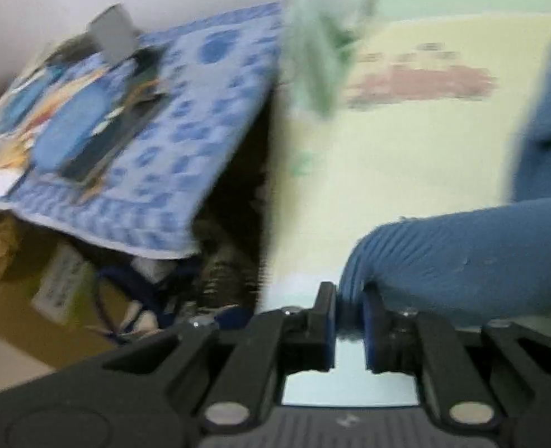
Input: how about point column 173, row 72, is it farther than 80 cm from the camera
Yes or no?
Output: no
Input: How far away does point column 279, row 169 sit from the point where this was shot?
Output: about 51.6 cm
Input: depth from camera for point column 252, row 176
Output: about 54.3 cm
